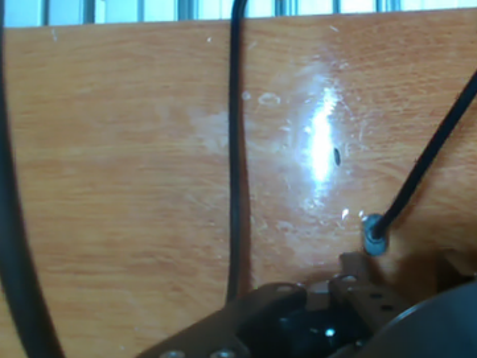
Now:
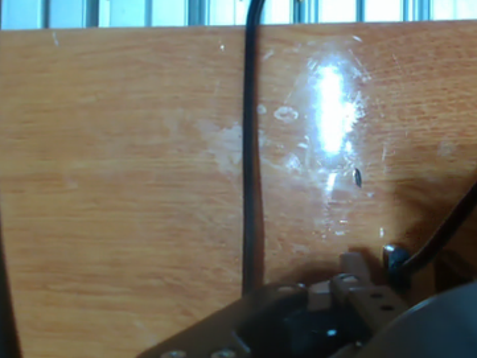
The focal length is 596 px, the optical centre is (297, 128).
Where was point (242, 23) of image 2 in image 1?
[227, 17]
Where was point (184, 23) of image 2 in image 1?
[174, 19]
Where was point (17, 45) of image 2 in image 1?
[19, 41]
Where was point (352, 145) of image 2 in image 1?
[331, 127]
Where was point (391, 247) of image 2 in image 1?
[367, 217]
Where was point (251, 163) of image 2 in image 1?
[237, 146]
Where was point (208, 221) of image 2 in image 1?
[197, 201]
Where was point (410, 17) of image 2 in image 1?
[383, 10]
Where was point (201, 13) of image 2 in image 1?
[190, 10]
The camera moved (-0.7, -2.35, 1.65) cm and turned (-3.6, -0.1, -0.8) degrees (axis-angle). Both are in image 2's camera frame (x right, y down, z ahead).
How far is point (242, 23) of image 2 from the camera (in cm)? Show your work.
Match in image 1: (227, 17)
Lens distortion: small
With the camera's turn undone = (227, 17) rotated by (3.6, 0.1, 0.8) degrees = (229, -23)
Shift in y = -23 − 23 = -46 px
Pixels from centre = -23 − 128 = -151 px
Depth = (focal length × move down − pixels from centre × move ahead) / shift = (596 × (-2.35) − (-151) × 1.65) / (-46) = (-1400.6 − (-249.15)) / (-46) = -1151.45 / (-46) = 25.0 cm
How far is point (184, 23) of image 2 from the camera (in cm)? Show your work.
Match in image 1: (174, 19)
Lens distortion: small
With the camera's turn undone = (174, 19) rotated by (3.6, 0.1, 0.8) degrees = (175, -22)
Shift in y = -22 − 23 = -45 px
Pixels from centre = -22 − 128 = -150 px
Depth = (focal length × move down − pixels from centre × move ahead) / shift = (596 × (-2.35) − (-150) × 1.65) / (-45) = (-1400.6 − (-247.5)) / (-45) = -1153.1 / (-45) = 25.6 cm
